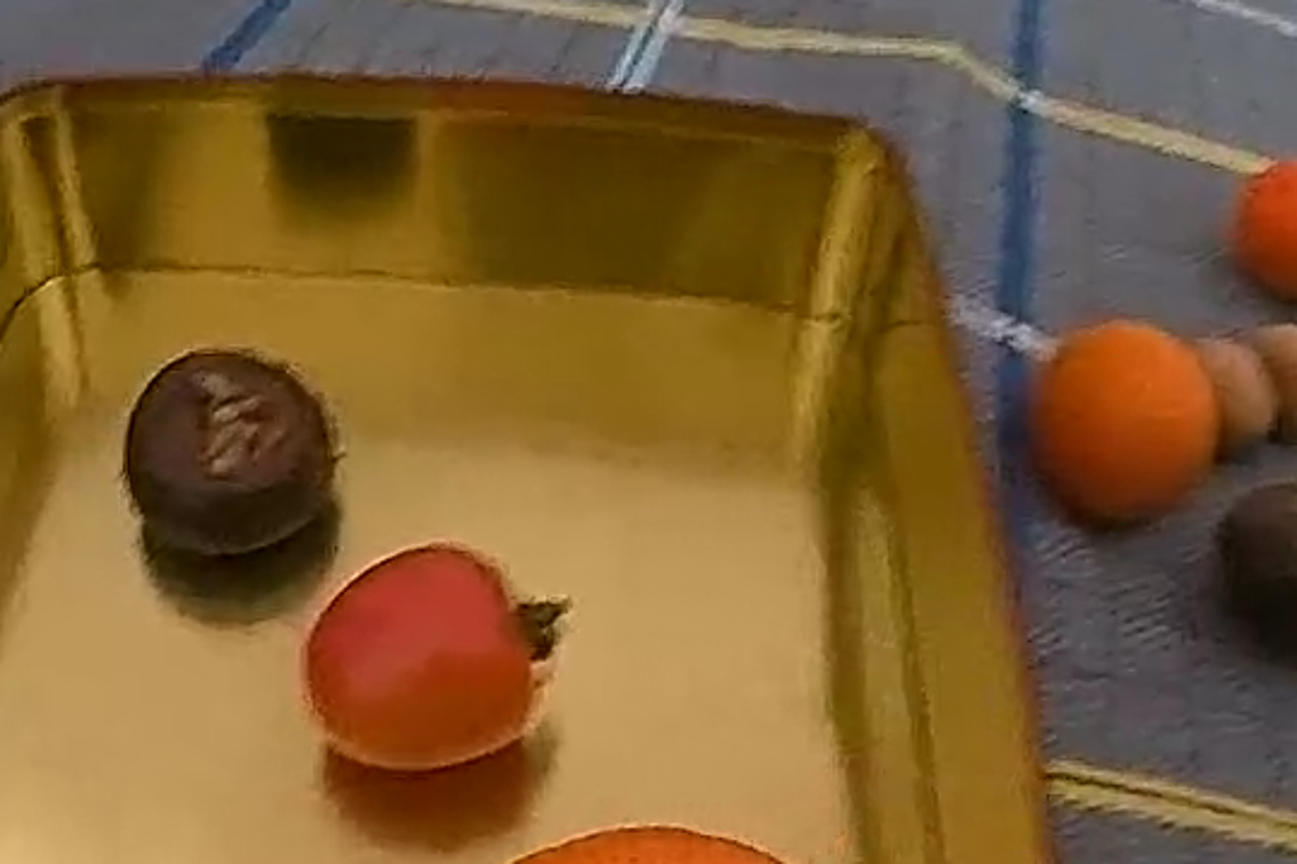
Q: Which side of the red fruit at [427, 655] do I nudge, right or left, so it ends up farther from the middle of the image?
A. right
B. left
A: A
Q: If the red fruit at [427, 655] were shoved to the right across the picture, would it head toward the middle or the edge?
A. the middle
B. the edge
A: A
